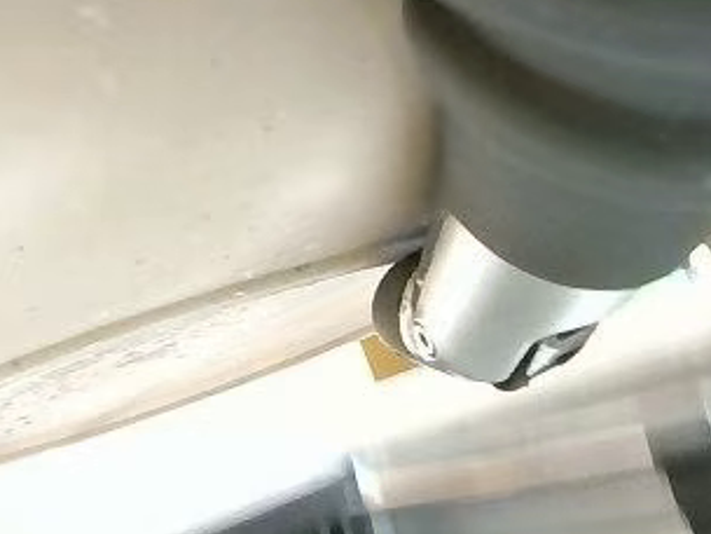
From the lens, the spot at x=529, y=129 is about 0.090 m away.
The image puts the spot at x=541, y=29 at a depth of 0.074 m.
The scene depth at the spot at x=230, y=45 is 0.084 m.
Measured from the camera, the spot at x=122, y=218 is 0.092 m away.
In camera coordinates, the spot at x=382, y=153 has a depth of 0.104 m.
